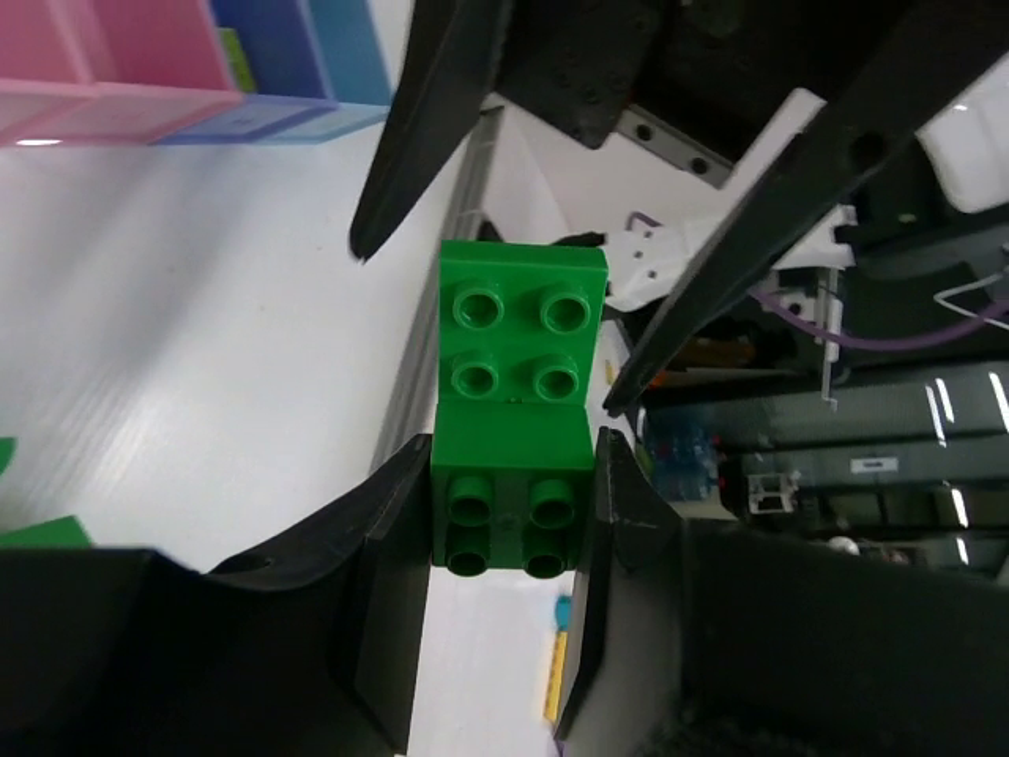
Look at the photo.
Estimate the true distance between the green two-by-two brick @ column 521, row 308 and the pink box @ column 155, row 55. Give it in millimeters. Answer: 292mm
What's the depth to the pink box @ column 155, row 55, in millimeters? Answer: 300mm
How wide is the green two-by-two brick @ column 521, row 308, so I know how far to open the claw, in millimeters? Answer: 30mm
